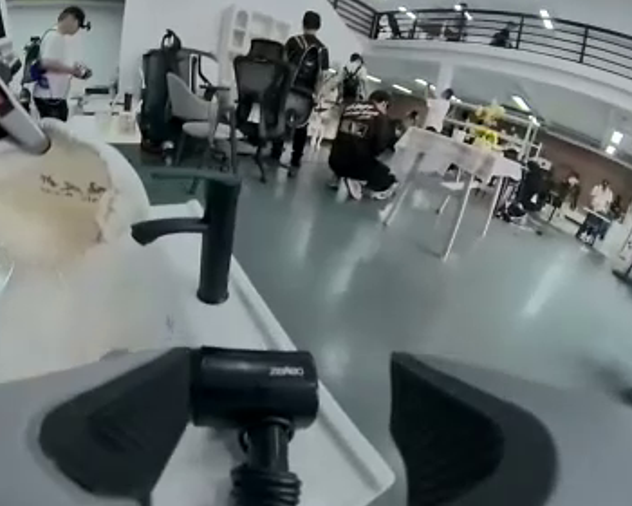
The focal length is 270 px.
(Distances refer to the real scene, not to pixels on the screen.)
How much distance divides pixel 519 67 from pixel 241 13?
4.728m

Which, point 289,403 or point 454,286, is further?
point 454,286

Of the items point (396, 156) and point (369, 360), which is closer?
point (369, 360)

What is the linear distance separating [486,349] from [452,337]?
173 mm

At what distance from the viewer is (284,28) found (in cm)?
322.9

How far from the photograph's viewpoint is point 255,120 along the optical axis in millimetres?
2020

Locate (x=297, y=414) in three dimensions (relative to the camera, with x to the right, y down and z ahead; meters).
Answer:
(-0.014, 0.137, 0.216)

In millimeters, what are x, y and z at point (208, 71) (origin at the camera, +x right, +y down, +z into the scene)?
(-1048, -1805, 2230)

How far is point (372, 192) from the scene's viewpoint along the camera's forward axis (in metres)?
2.516

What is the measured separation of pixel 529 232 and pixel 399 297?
9.831 feet

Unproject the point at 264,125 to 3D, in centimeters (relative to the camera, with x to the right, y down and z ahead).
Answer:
(-40.8, -103.2, 203.2)

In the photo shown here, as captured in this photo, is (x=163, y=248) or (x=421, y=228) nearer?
(x=163, y=248)

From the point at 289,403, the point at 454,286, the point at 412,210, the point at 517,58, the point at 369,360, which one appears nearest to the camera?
the point at 289,403

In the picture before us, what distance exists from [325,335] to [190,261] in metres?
0.676

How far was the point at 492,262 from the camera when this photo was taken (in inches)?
76.41

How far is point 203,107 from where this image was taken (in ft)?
4.613

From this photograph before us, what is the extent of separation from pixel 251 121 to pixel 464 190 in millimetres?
1669

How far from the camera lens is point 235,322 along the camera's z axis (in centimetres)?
35.2

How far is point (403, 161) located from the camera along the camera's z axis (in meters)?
1.765

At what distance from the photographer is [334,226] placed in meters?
1.817

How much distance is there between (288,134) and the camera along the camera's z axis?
221.6cm

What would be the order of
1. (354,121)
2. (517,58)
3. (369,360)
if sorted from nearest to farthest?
1. (369,360)
2. (354,121)
3. (517,58)

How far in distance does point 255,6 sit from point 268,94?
240.9 centimetres
